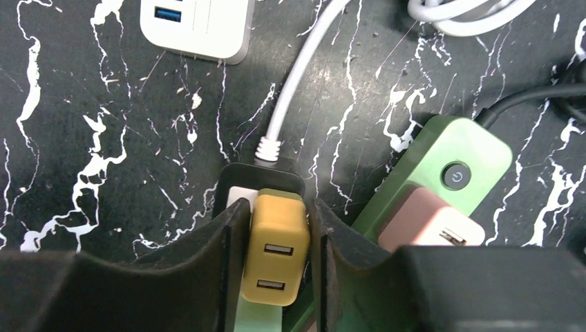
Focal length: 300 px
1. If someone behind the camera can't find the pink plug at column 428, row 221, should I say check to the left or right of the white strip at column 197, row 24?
right
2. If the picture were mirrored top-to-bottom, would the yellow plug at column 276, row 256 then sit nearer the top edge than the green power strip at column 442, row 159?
yes
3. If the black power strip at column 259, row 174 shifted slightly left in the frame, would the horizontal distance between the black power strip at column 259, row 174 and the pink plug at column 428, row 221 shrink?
no
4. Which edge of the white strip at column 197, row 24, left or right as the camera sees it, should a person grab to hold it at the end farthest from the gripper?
left
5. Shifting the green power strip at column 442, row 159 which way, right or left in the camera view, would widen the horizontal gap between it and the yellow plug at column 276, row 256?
right
